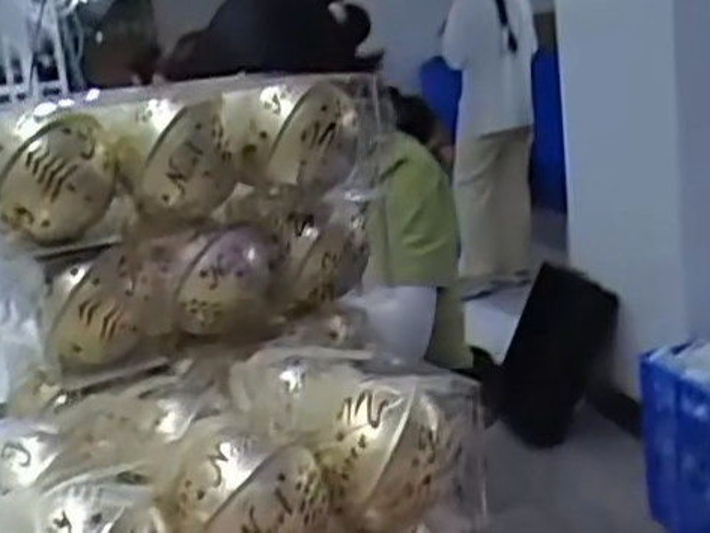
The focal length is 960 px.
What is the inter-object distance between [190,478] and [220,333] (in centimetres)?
13.4

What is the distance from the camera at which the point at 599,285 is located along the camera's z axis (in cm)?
259.4

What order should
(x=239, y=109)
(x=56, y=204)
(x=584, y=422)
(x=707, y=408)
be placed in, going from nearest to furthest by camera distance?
(x=56, y=204) → (x=239, y=109) → (x=707, y=408) → (x=584, y=422)

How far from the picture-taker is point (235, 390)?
0.390 meters

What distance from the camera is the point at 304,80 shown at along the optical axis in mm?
423

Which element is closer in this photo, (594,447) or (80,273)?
(80,273)

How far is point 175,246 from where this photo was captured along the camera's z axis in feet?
1.355

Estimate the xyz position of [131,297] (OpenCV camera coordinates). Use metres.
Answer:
(-0.096, 0.013, 0.408)

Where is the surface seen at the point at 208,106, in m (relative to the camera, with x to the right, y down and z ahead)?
(-0.062, -0.068, 0.405)

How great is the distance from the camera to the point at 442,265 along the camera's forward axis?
4.154ft

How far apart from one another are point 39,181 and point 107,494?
0.474 ft

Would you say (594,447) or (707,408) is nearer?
(707,408)

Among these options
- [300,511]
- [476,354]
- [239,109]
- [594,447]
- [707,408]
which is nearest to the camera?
[300,511]

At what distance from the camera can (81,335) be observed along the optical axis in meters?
0.394

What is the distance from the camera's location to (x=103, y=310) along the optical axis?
39.7cm

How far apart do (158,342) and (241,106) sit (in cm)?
11.3

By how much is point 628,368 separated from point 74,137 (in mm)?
2635

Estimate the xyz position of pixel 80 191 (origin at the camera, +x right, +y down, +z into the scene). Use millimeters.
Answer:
(-112, -30, 387)

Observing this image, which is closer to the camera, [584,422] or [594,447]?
[594,447]

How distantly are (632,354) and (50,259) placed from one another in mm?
2632

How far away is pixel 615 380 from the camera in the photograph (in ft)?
9.313

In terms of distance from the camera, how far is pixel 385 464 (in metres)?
0.332

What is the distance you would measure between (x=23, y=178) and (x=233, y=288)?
0.101m
